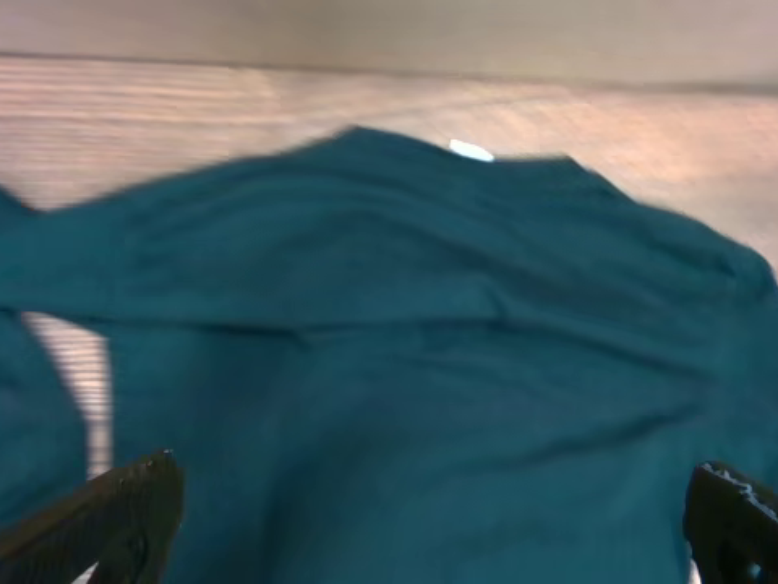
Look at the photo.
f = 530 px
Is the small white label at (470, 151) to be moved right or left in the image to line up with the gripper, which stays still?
Left.
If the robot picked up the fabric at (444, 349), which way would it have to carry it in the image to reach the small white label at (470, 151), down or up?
Up.
